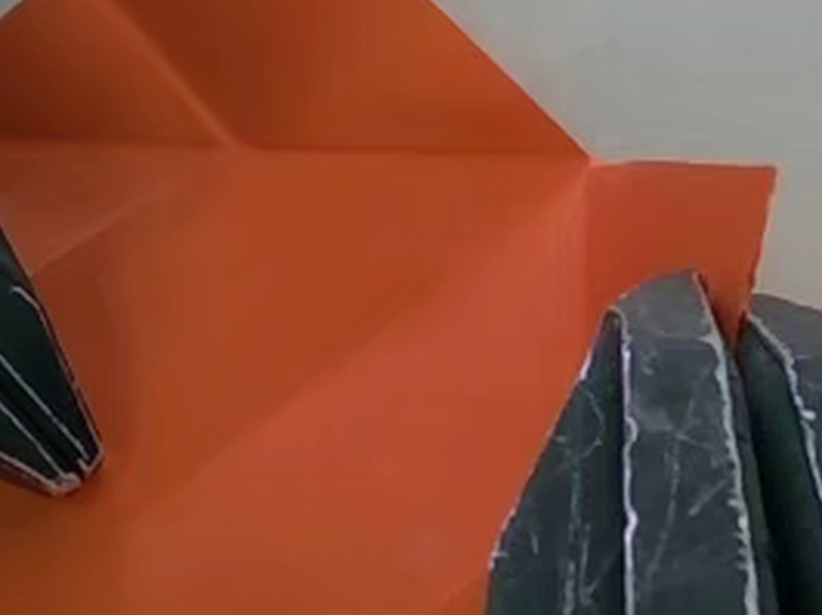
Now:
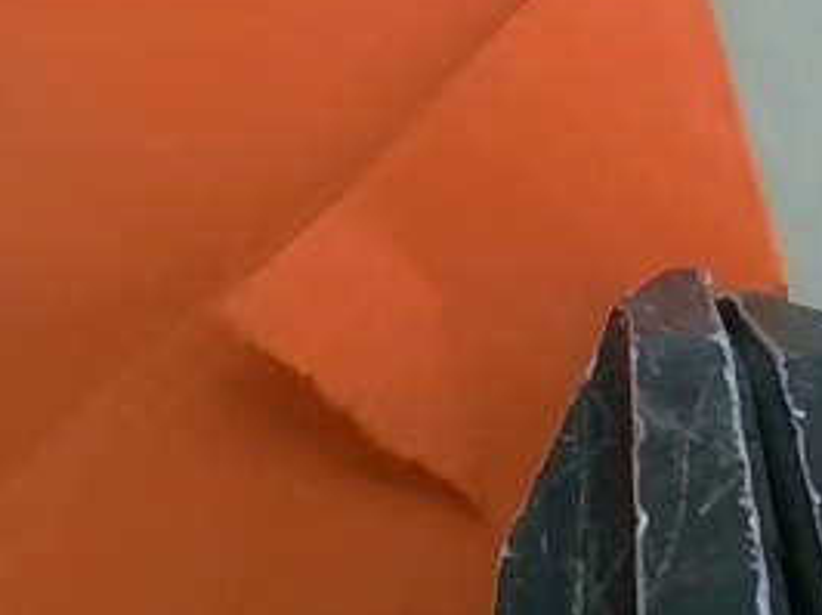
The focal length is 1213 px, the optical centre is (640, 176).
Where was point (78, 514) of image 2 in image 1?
out of view
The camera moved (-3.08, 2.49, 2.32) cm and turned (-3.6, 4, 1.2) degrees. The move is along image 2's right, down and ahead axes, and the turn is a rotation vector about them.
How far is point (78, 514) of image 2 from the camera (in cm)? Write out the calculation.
Match in image 1: out of view, so can't triangulate
Estimated depth: about 9.7 cm
